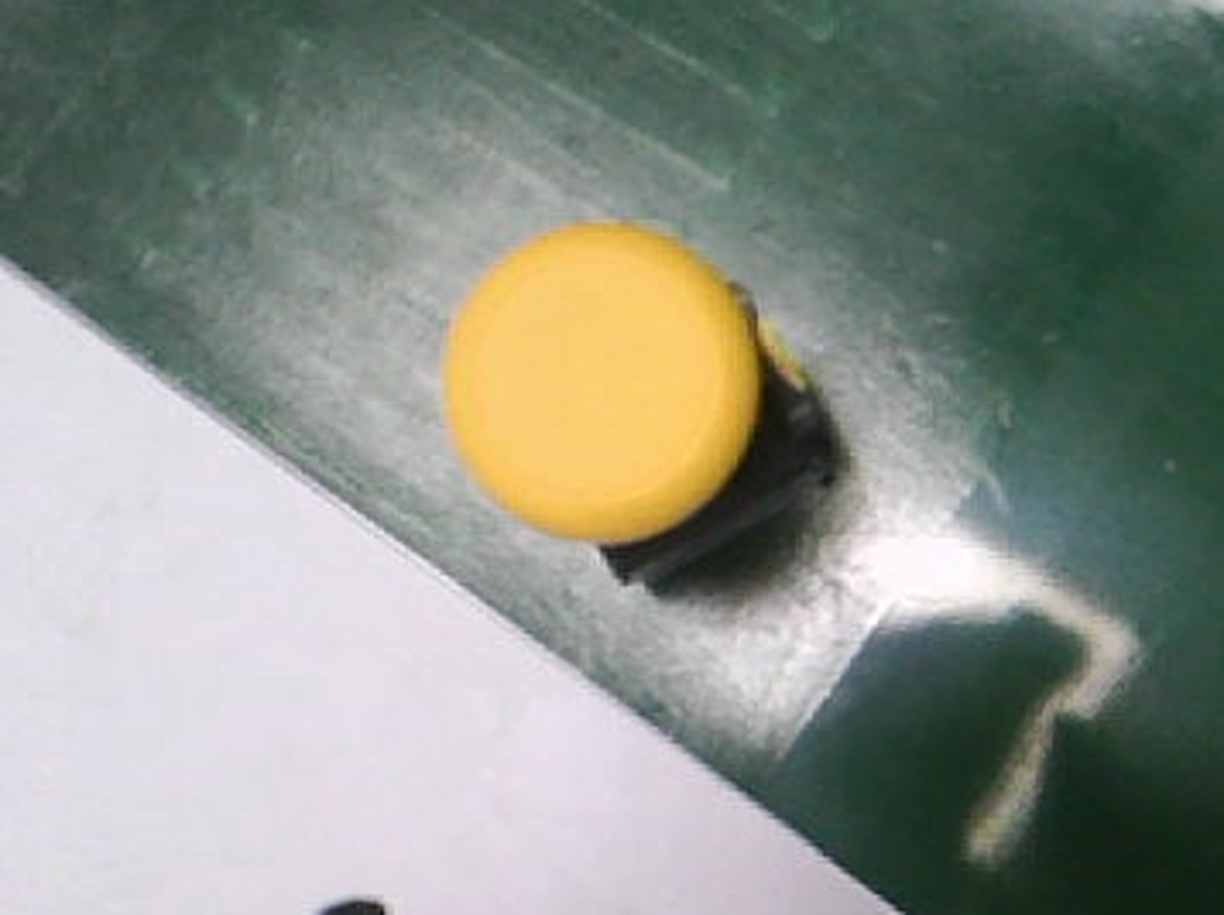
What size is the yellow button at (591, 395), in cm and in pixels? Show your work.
Real span ≈ 3.4 cm
Opposite edges: (492, 495), (715, 272)
Span in pixels = √((715 − 492)² + (495 − 272)²) = 315 px
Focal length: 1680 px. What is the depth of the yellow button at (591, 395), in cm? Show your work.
Depth = focal length × real span ÷ span in pixels = 1680 × 3.4 ÷ 315 = 18.1 cm
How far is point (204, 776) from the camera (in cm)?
32.2
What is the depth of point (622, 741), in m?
0.321
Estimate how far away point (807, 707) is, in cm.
25.2
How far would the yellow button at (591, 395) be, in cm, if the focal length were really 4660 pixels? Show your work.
Depth = focal length × real span ÷ span in pixels = 4660 × 3.4 ÷ 315 = 50.3 cm
